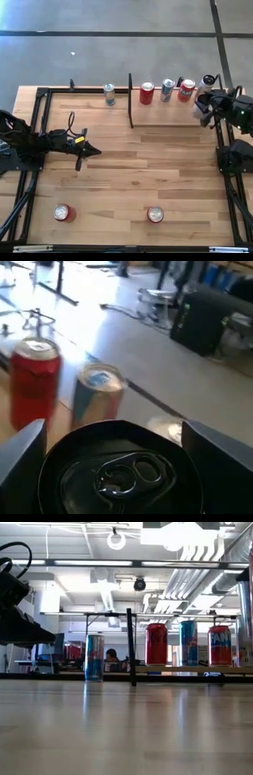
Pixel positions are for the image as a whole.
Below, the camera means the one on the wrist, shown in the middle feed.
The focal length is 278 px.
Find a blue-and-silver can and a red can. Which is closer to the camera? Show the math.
Blue-and-silver can: at (99, 396), depth ≈ 27.3 cm
Red can: at (34, 384), depth ≈ 32.4 cm
Compare the depths: 27.3 < 32.4
Closer to the camera: blue-and-silver can
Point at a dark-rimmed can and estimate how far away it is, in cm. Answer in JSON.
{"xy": [115, 485], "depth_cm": 9.1}
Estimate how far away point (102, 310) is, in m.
3.324
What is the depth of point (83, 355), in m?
2.403
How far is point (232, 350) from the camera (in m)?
2.977
